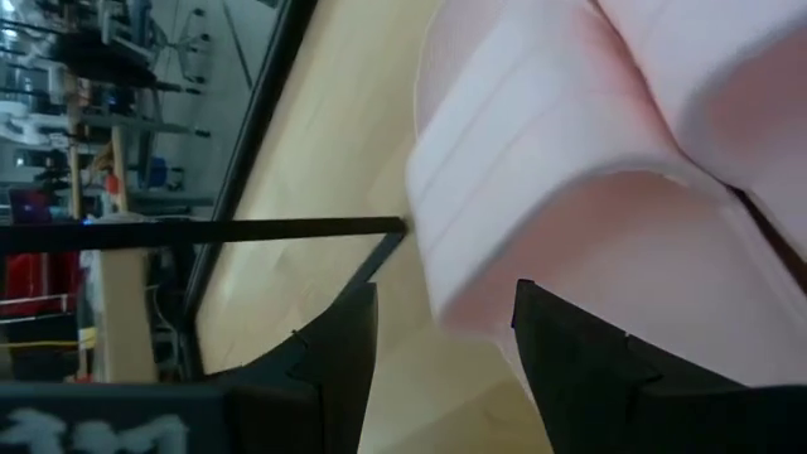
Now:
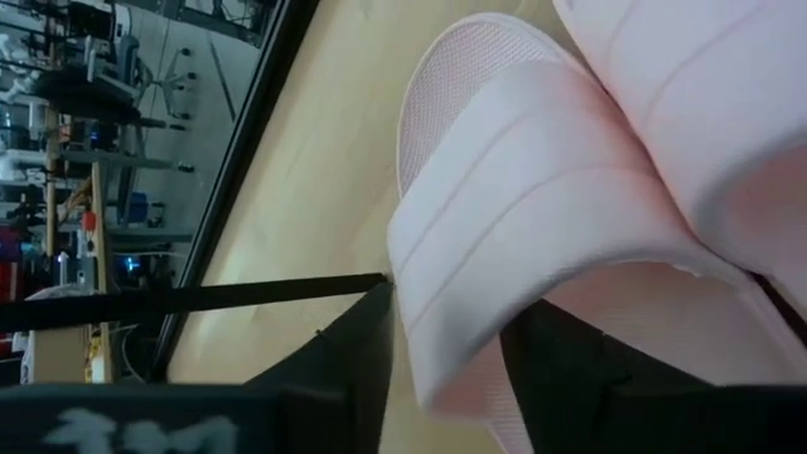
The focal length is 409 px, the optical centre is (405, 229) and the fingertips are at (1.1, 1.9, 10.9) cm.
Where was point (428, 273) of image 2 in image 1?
[447, 198]
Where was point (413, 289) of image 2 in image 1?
[433, 213]
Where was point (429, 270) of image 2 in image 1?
[448, 195]
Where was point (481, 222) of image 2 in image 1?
[489, 147]
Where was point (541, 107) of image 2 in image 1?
[549, 43]
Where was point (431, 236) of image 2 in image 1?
[449, 167]
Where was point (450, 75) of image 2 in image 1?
[466, 17]
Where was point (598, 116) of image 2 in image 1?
[601, 49]
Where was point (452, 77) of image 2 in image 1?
[467, 20]
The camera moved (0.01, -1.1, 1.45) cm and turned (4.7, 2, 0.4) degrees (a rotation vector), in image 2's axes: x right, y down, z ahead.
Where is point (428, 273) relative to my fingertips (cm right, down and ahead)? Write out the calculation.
Match in image 1: (447, 198)
Lens distortion: small
Without the rotation = (447, 198) rotated by (-4.7, -2, -0.4) degrees = (432, 231)
Parallax in y = 231 - 273 = -42 px
Pixels from centre = 231 - 229 = 2 px
Depth = (focal length × move down - pixels from centre × move ahead) / parallax = (409 × (-1.1) - 2 × 1.45) / (-42) = (-449.9 - 2.9) / (-42) = -452.8 / (-42) = 10.8 cm
Right of the camera = (x - centre x) × depth / focal length = (428 - 405) × 10.8 / 409 = 0.6 cm
Down from the camera = (y - centre y) × depth / focal length = (273 - 229) × 10.8 / 409 = 1.2 cm
From the fingertips = (right, down, depth) - fingertips = (0.6, 1.2, 10.8) - (1.1, 1.9, 10.9) = (-0.5, -0.7, -0.1) cm
Between the fingers? yes
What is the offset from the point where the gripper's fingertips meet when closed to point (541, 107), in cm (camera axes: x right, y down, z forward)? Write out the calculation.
Match in image 1: (549, 43)
Lens distortion: small
Without the rotation = (549, 43) rotated by (-4.7, -2, -0.4) degrees = (528, 83)
Parallax in y = 83 - 107 = -24 px
Pixels from centre = 83 - 229 = -146 px
Depth = (focal length × move down - pixels from centre × move ahead) / parallax = (409 × (-1.1) - (-146) × 1.45) / (-24) = (-449.9 - (-211.7)) / (-24) = -238.2 / (-24) = 9.9 cm
Right of the camera = (x - centre x) × depth / focal length = (541 - 405) × 9.9 / 409 = 3.3 cm
Down from the camera = (y - centre y) × depth / focal length = (107 - 229) × 9.9 / 409 = -3.0 cm
From the fingertips = (right, down, depth) - fingertips = (3.3, -3.0, 9.9) - (1.1, 1.9, 10.9) = (2.2, -4.9, -1.0) cm
Between the fingers? no
